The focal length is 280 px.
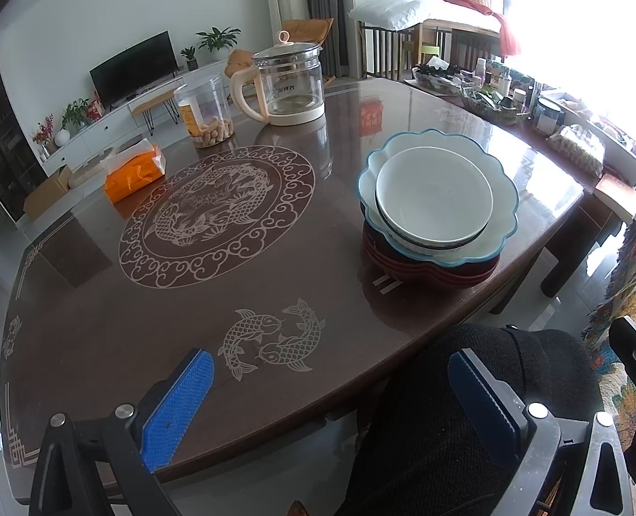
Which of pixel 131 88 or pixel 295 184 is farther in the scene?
pixel 131 88

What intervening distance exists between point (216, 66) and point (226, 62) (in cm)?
10.6

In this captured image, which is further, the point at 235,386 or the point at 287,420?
the point at 235,386

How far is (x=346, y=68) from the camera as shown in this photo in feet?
7.415

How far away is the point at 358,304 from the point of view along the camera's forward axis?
0.947 feet

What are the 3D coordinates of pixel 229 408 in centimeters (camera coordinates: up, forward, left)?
(-14.3, 23.2, 8.7)

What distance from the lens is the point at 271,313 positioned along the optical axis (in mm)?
292

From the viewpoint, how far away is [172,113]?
2.185 meters

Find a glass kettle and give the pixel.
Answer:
[289,90]

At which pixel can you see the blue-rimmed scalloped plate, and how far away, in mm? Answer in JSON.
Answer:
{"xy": [503, 185], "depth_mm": 250}

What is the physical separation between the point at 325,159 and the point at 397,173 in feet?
0.790

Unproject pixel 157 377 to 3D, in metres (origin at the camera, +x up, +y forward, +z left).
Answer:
(-0.130, 0.255, 0.181)

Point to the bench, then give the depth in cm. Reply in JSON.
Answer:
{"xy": [156, 101], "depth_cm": 192.6}

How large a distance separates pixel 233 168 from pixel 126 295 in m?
0.293

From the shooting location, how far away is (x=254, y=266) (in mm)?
336

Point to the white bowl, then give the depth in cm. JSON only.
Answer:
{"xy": [435, 199], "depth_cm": 24.7}

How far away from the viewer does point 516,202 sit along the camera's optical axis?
0.237 m

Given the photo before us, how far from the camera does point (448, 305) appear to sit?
0.274m

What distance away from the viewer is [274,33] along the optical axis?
2.113 metres

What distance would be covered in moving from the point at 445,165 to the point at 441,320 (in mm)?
158

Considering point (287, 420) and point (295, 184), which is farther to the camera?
point (295, 184)

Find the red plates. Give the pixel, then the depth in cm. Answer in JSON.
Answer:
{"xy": [439, 271], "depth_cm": 24.1}
